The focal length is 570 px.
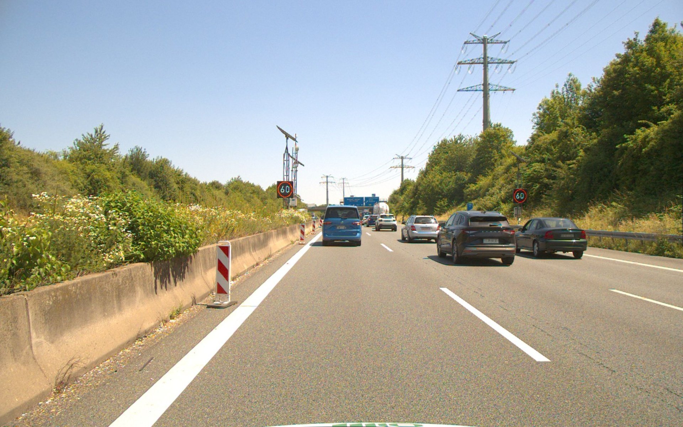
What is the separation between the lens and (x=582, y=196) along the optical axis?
138ft

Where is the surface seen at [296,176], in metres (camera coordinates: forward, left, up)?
(44.96, 3.93, 2.52)

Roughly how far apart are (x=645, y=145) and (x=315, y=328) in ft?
117

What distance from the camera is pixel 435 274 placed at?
14477 mm

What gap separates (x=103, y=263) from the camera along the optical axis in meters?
6.53

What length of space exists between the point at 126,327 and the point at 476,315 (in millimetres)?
4933

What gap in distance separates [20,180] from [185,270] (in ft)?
156

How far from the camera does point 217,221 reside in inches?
573

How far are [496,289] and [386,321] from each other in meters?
4.22

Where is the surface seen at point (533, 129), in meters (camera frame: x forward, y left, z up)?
(66.65, -21.63, 8.91)

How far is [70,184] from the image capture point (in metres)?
56.2

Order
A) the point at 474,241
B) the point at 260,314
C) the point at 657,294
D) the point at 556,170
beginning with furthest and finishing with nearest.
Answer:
the point at 556,170
the point at 474,241
the point at 657,294
the point at 260,314

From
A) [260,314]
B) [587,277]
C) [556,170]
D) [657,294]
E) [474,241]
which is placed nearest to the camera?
[260,314]

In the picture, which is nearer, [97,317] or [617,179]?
[97,317]

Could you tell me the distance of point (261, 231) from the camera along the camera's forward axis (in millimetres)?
19891

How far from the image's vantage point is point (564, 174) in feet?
144

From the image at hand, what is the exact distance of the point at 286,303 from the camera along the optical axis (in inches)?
383

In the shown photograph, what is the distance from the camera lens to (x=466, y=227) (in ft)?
56.6

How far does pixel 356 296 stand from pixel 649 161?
105 feet

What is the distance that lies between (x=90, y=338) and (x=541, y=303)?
7.15 meters

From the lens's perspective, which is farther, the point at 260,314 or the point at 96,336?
the point at 260,314

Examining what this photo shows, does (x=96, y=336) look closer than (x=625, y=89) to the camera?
Yes

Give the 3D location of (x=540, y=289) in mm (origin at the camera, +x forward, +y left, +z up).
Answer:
(11596, -3899, -1530)
